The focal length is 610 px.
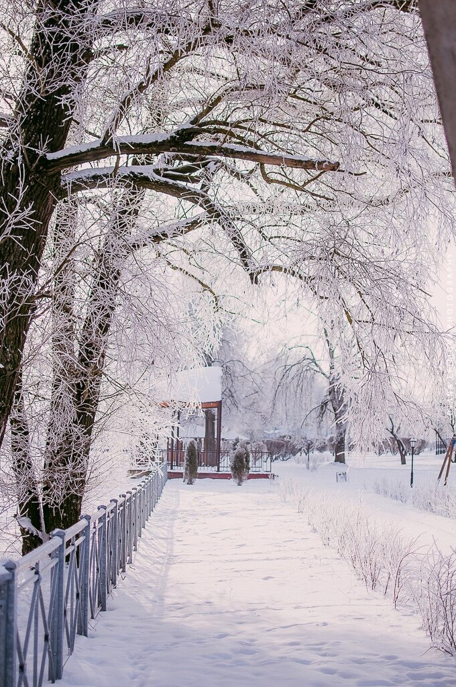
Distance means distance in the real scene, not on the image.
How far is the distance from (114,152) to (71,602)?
3432 millimetres

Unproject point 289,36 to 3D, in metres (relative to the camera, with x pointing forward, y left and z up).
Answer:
(4.34, -0.44, 2.19)

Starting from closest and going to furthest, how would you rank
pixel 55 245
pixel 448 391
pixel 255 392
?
pixel 448 391 → pixel 55 245 → pixel 255 392

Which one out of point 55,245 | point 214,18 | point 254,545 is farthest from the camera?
point 254,545

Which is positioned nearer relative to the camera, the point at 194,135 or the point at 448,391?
the point at 194,135

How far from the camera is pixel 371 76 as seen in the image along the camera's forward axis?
4.88 m

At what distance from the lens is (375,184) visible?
6.52 m

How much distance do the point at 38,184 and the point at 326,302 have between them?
2.74 m

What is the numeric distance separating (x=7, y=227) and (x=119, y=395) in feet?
13.9

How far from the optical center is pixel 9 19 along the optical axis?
538 centimetres

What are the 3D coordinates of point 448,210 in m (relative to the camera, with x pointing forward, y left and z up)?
(5.76, -2.08, 1.26)

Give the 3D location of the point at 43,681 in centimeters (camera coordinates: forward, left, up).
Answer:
(379, 114, -208)

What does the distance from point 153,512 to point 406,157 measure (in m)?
11.0

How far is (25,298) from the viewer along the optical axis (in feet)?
16.3

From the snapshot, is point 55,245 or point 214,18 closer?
point 214,18

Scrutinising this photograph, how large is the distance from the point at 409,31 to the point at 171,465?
23.3 metres

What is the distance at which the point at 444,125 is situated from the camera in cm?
159

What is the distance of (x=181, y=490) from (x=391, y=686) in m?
16.5

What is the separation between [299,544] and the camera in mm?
9775

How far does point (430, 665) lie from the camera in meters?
4.45

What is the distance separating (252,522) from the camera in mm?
12284

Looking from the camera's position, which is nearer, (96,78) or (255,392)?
(96,78)

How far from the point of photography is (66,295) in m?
6.66
